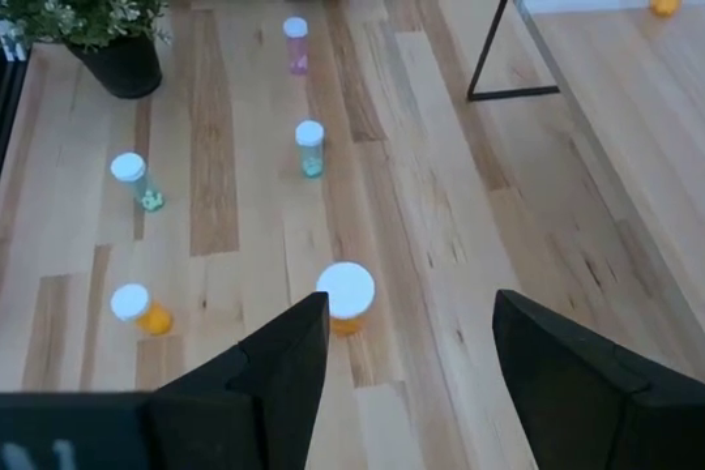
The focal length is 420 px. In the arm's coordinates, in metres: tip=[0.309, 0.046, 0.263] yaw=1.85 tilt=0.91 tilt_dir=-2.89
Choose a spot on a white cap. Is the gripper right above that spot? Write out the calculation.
White cap: pixel (346, 281)
Spot straight below the gripper: (377, 437)
Gap right in the picture ≈ -0.027 m
Gap up in the picture ≈ 0.103 m
Picture right, in the arm's axes = (cos(yaw), sin(yaw)) = (cos(1.85), sin(1.85)) = (-0.276, 0.961)
Picture up, in the arm's axes = (-sin(yaw), cos(yaw)) = (-0.961, -0.276)
Move = gap right · picture right + gap up · picture up = -0.027 · (-0.276, 0.961) + 0.103 · (-0.961, -0.276) = (-0.092, -0.054) m
Target = tip + move = (0.309, 0.046) + (-0.092, -0.054) = (0.217, -0.008) m
Length of the move = √((-0.092)² + (-0.054)²) = 0.107 m
Lined up (within 0.02 m)? 0.107 ≥ 0.02, so no
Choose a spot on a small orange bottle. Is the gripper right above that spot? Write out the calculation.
Small orange bottle: pixel (137, 311)
Spot straight below the gripper: (377, 437)
Gap right in the picture ≈ -0.181 m
Gap up in the picture ≈ 0.076 m
Picture right, in the arm's axes = (cos(yaw), sin(yaw)) = (cos(1.85), sin(1.85)) = (-0.276, 0.961)
Picture up, in the arm's axes = (-sin(yaw), cos(yaw)) = (-0.961, -0.276)
Move = gap right · picture right + gap up · picture up = -0.181 · (-0.276, 0.961) + 0.076 · (-0.961, -0.276) = (-0.023, -0.195) m
Target = tip + move = (0.309, 0.046) + (-0.023, -0.195) = (0.286, -0.149) m
Length of the move = √((-0.023)² + (-0.195)²) = 0.196 m
Lined up (within 0.02 m)? 0.196 ≥ 0.02, so no
